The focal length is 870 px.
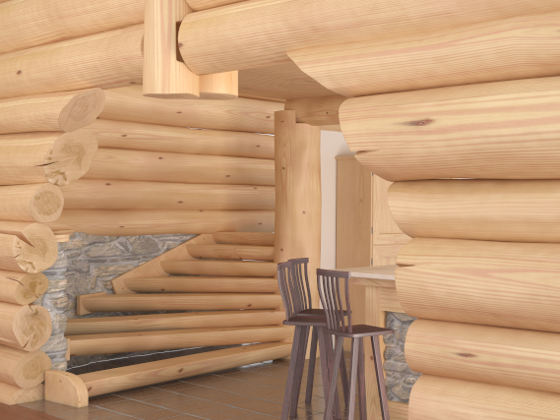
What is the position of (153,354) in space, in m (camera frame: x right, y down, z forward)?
(-1.50, 1.73, 10.58)

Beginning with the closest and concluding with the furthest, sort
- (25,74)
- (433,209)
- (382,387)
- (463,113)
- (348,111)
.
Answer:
(463,113) < (433,209) < (348,111) < (382,387) < (25,74)

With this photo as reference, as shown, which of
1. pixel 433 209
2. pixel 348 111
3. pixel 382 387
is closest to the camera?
pixel 433 209

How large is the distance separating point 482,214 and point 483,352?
72cm

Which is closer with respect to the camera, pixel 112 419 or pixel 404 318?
pixel 404 318

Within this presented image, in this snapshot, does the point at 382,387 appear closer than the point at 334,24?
No

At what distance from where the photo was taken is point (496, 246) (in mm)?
4439

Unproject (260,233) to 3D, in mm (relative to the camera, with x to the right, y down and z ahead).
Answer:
(-233, 288, 10713)

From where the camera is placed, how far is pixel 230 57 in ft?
19.7

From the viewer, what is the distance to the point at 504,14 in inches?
174

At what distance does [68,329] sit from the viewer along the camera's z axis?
363 inches

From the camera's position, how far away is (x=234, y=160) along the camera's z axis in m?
11.3

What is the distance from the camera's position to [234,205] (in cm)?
1133

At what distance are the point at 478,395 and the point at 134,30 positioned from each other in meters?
3.90

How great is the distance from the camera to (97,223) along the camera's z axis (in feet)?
32.8

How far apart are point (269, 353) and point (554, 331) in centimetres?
581

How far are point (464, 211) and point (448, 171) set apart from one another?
0.23m

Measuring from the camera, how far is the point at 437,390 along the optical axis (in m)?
4.65

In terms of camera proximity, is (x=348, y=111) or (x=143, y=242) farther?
(x=143, y=242)

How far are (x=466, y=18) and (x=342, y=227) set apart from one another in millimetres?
6317

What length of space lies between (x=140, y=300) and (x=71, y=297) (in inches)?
28.8

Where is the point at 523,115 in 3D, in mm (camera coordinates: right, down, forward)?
(1190, -464, 4193)

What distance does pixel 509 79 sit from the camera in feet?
14.7
